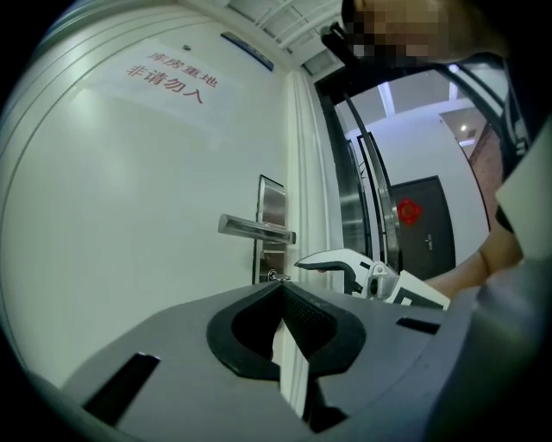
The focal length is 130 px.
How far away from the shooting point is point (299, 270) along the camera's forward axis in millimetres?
261

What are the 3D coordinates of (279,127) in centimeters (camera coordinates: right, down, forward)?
(0.7, -28.2, 34.5)

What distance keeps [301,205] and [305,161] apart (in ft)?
0.468

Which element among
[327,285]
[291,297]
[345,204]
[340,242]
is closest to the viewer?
[291,297]

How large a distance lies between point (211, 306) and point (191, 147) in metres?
0.220

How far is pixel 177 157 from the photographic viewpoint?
152 millimetres

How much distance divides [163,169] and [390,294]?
327mm

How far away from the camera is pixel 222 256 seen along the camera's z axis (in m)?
0.185

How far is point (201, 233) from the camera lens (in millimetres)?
169

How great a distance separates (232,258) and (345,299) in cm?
17.0

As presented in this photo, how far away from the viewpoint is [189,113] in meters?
0.164

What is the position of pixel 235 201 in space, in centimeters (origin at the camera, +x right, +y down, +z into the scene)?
(-7.3, -3.2, 21.5)

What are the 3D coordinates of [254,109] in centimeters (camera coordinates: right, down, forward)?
(-6.0, -29.7, 28.2)

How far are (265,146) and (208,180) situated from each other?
0.572 feet

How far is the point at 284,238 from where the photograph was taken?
198mm

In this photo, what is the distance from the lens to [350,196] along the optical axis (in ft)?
1.617

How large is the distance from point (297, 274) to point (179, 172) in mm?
277

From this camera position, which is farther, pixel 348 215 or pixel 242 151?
pixel 348 215

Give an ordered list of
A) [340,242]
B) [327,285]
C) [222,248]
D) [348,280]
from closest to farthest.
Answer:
1. [348,280]
2. [222,248]
3. [327,285]
4. [340,242]

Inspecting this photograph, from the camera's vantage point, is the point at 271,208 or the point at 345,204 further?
the point at 345,204

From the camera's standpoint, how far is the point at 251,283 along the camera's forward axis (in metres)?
0.211

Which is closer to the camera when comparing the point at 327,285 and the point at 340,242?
the point at 327,285

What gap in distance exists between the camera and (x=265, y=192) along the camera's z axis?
26.2 cm
